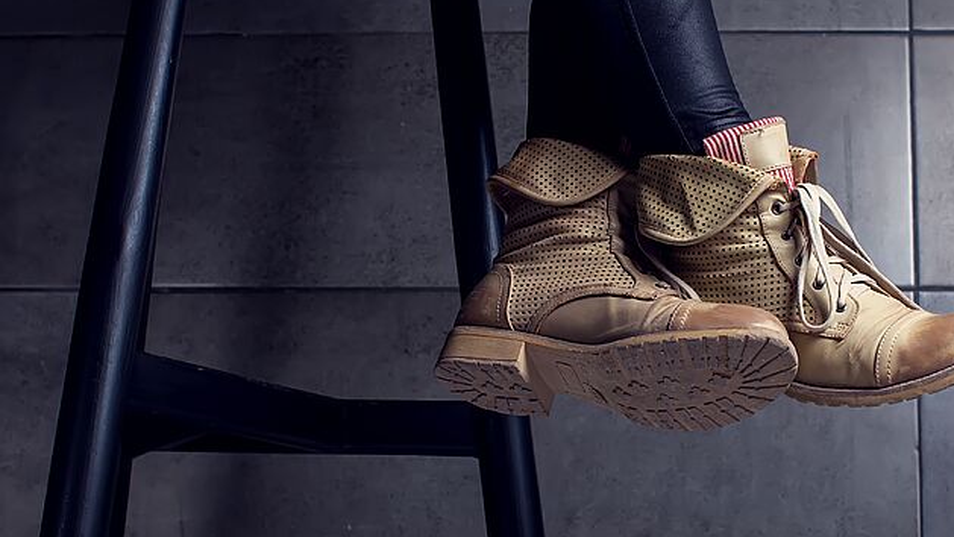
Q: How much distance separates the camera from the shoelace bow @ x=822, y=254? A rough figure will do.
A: 126 centimetres
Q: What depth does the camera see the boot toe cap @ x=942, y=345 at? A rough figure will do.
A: 122 centimetres
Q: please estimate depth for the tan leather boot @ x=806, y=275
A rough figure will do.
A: 126 centimetres
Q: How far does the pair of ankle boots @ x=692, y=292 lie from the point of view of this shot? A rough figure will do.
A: 128 centimetres
